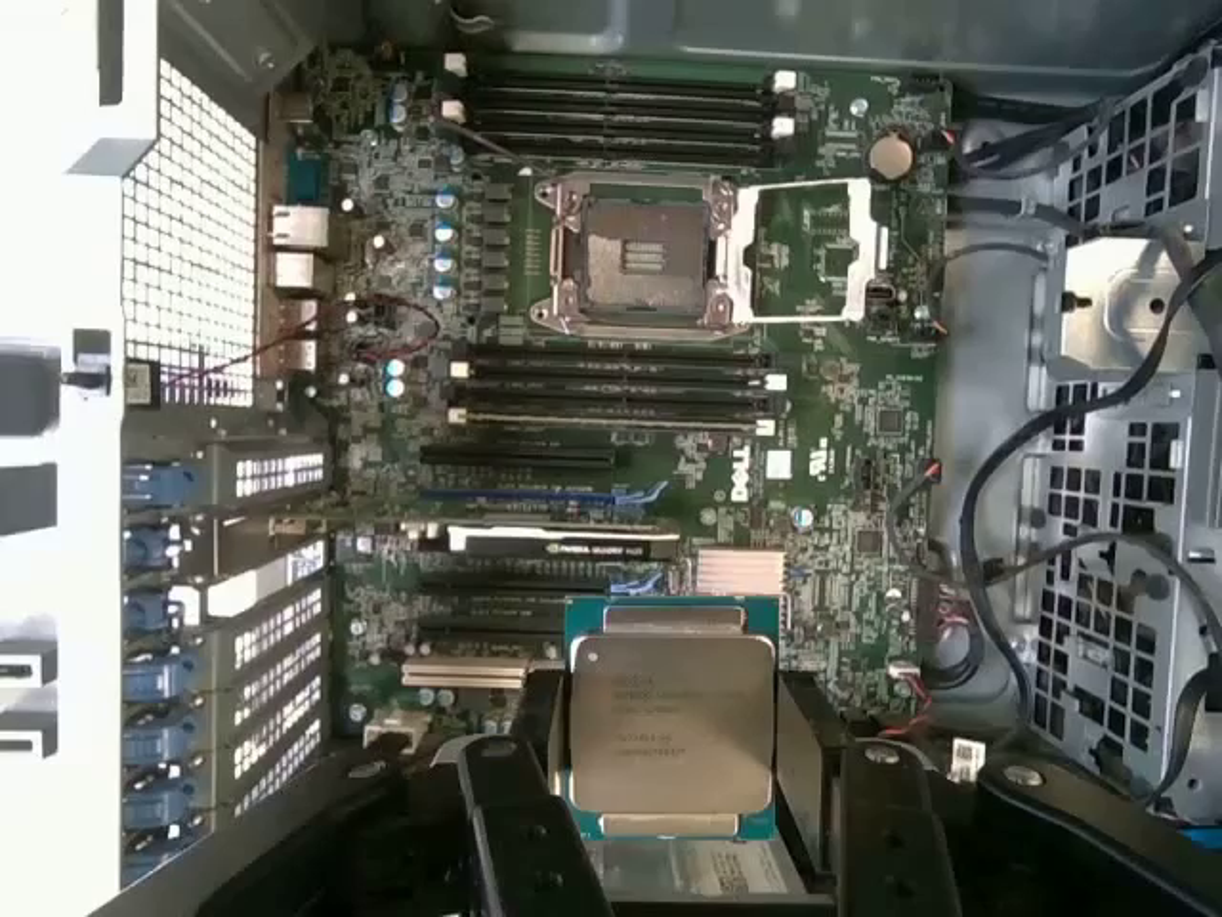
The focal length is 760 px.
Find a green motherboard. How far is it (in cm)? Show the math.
Location: (634, 348)
Opposite edges: (325, 391), (934, 391)
Size in the image = 934 - 325 = 609 px
True size ≈ 28.8 cm
Depth = focal length * true size / size in the image = 760 * 28.8 / 609 = 35.9 cm
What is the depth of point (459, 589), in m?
0.35
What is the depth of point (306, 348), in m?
0.34
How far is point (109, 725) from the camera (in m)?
0.21
